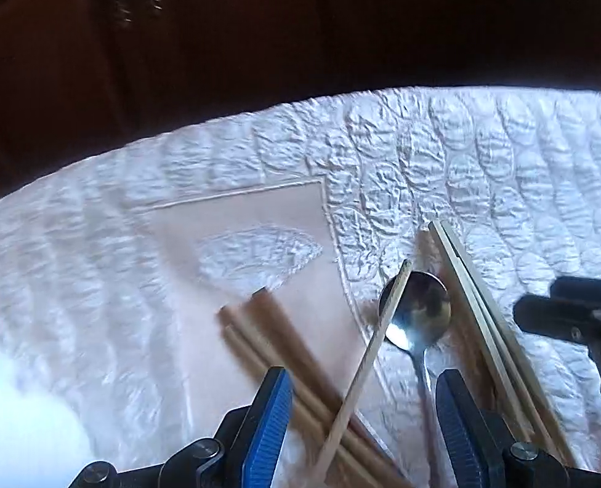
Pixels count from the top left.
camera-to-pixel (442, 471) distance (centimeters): 14.5
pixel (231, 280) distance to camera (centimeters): 20.3
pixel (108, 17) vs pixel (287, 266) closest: pixel (287, 266)
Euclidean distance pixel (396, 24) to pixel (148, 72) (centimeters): 49.7
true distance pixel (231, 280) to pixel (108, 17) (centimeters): 56.3
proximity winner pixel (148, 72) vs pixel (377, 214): pixel (377, 214)
